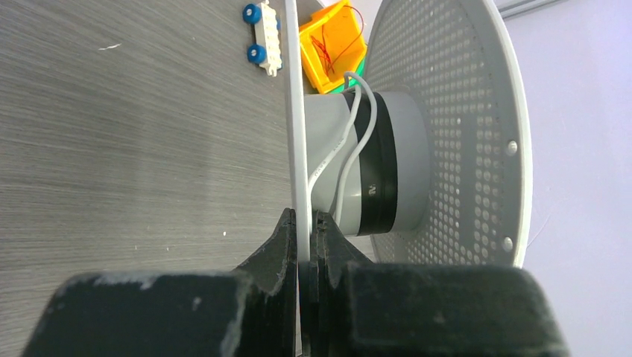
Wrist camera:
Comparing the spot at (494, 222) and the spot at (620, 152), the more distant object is the spot at (620, 152).
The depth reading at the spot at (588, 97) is 67.3 centimeters.
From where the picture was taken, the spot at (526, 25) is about 75.7 centimeters away.
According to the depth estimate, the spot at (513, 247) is 11.2 centimeters from the camera.
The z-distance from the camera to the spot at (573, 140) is 67.7 centimeters.
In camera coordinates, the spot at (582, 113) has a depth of 67.5 centimeters.
